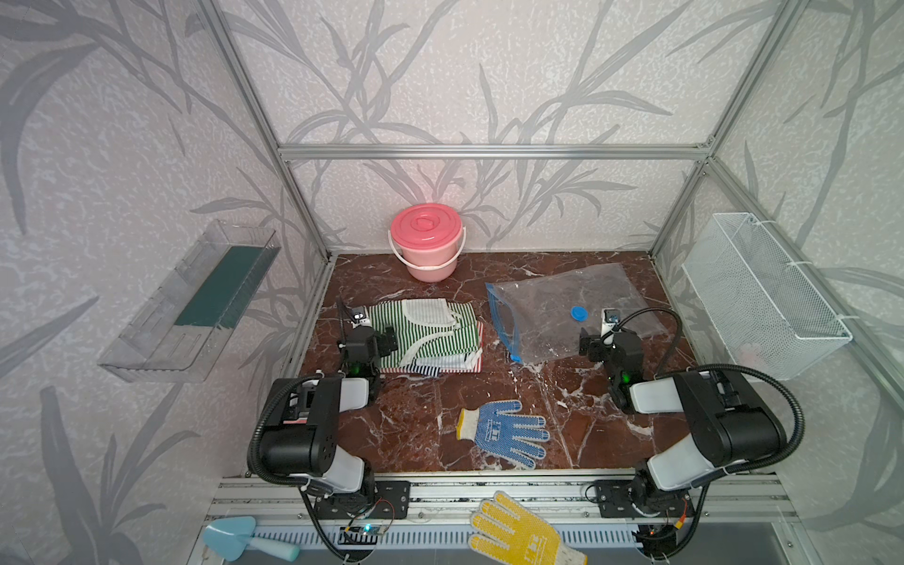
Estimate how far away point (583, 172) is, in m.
1.039
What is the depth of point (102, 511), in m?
0.532
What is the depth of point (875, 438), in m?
0.592
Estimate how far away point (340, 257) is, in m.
1.230
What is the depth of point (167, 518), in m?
0.649
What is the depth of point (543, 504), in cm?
74.7
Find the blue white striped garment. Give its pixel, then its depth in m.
(429, 367), 0.920 m
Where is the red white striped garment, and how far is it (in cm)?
(480, 329), 102.0 cm
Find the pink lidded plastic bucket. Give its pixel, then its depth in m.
(428, 239), 1.010 m
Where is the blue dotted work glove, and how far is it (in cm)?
(494, 427), 84.8 cm
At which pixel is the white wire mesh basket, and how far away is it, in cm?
(780, 325), 62.3 cm
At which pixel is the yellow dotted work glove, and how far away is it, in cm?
(515, 535), 70.4 cm
